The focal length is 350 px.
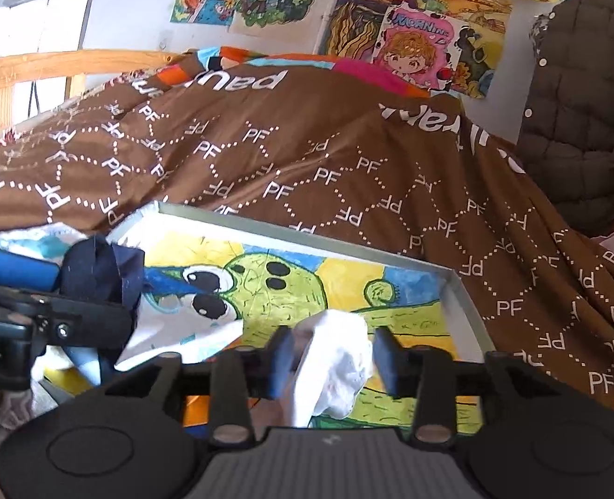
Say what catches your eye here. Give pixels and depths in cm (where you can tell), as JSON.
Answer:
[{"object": "wooden bed rail", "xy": [49, 66]}, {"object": "brown bedspread", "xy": [328, 159], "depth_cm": 47.6}, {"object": "window", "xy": [44, 24]}, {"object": "posters", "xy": [421, 20], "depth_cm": 80.6}]

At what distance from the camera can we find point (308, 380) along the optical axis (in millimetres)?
182

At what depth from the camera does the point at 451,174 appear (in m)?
0.481

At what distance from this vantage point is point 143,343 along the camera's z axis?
0.540ft

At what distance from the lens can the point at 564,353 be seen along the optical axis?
0.265 meters

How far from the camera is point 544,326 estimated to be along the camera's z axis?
0.307 m

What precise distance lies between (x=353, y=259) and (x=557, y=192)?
18.99 inches

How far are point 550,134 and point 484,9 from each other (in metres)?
0.499

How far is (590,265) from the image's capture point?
12.66 inches

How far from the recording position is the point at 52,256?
0.186 metres

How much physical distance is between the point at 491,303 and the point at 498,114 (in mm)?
791

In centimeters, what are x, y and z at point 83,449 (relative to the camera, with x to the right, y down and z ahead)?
(-4.2, 3.6, 4.5)

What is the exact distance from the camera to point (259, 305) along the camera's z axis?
0.996ft

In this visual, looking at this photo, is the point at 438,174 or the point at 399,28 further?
the point at 399,28

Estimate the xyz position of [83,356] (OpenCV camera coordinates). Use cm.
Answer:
(-12.2, 5.7, 15.1)

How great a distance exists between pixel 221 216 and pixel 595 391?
425 millimetres

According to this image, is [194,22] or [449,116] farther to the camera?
[194,22]

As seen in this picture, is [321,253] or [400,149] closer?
[321,253]
